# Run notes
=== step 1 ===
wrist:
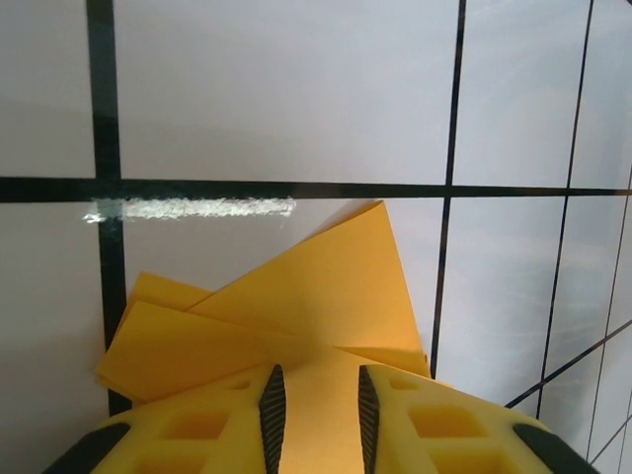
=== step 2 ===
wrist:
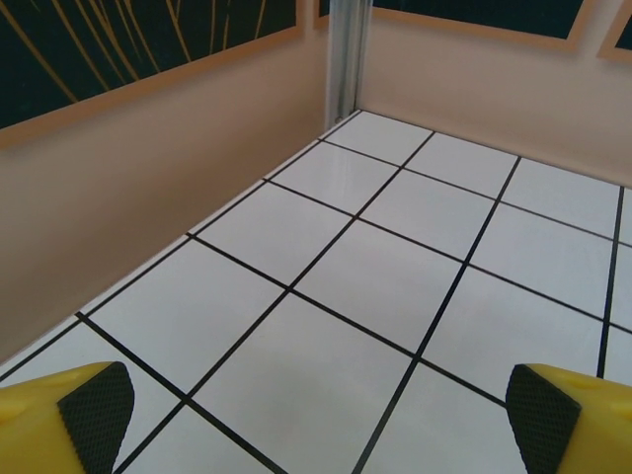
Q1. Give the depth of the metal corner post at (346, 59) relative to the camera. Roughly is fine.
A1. Along the camera's viewing axis, the metal corner post at (346, 59) is 497 mm out.

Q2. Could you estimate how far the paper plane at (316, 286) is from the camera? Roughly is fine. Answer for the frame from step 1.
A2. By my estimate, the paper plane at (316, 286) is 98 mm from the camera.

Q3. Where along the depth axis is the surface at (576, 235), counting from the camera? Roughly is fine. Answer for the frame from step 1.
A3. The surface at (576, 235) has a depth from the camera of 203 mm.

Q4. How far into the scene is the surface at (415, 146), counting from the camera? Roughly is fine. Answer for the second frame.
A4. The surface at (415, 146) has a depth from the camera of 448 mm.

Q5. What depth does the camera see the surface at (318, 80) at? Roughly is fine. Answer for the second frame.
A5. Relative to the camera, the surface at (318, 80) sits at a depth of 482 mm.

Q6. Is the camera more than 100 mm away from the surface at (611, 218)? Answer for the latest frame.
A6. Yes

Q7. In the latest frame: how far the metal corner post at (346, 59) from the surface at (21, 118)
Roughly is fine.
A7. From the metal corner post at (346, 59) to the surface at (21, 118) it is 376 mm.

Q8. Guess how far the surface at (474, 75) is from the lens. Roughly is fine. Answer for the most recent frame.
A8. The surface at (474, 75) lies at roughly 449 mm from the camera.

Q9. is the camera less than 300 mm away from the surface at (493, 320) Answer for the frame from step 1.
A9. Yes

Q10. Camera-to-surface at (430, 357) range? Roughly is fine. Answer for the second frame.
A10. Measured from the camera, the surface at (430, 357) is 247 mm away.

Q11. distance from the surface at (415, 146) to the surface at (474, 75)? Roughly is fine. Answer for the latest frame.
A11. The Euclidean distance from the surface at (415, 146) to the surface at (474, 75) measures 108 mm.

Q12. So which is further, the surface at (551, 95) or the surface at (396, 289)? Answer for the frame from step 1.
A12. As for the surface at (551, 95) and the surface at (396, 289), the farther away is the surface at (551, 95).

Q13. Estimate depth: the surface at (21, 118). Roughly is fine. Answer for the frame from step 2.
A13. The distance from the camera to the surface at (21, 118) is 233 mm.

